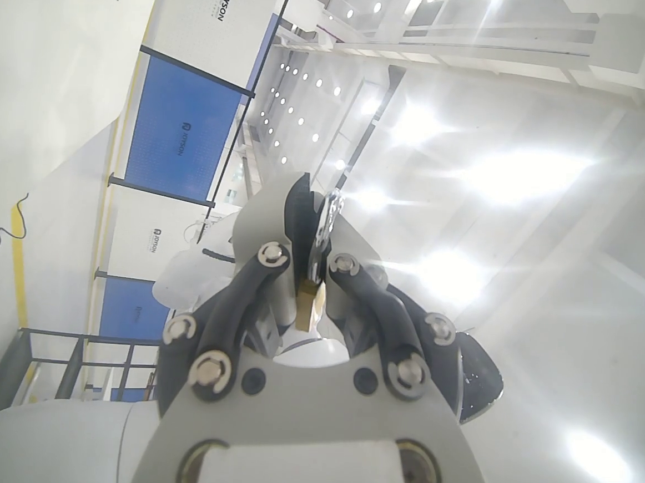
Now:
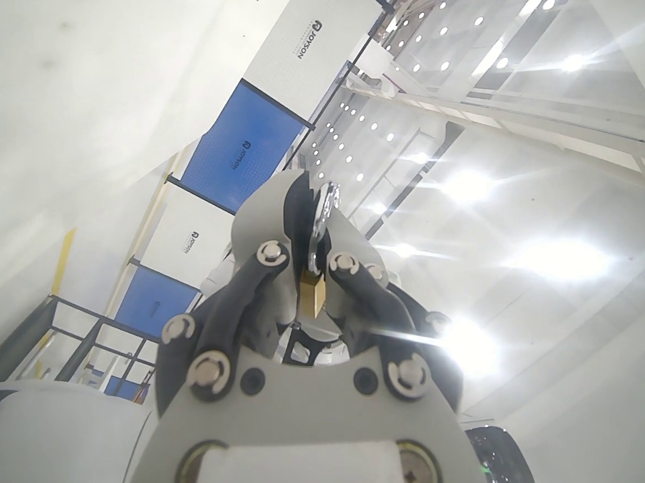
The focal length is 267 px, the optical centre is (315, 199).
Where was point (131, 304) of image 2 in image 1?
[112, 316]
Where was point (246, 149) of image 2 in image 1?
[187, 131]
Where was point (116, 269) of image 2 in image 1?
[84, 286]
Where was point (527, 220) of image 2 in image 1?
[474, 148]
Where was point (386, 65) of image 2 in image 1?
[319, 15]
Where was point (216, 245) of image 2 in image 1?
[183, 237]
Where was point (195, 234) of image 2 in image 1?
[157, 231]
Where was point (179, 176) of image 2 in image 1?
[121, 175]
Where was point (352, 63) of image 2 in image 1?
[279, 17]
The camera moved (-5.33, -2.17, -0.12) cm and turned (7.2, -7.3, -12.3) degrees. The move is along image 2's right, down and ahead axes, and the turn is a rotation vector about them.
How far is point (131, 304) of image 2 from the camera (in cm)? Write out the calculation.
In image 1: (112, 316)
Lens distortion: too large to triangulate
Depth ≈ 426.0 cm
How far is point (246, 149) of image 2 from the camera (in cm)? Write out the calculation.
In image 1: (187, 131)
Lens distortion: small
With the camera's turn undone = (187, 131) rotated by (-7.2, 7.3, 12.3) degrees = (242, 148)
Shift in x = 242 - 246 = -4 px, too small to triangulate
Depth ≈ 316.0 cm
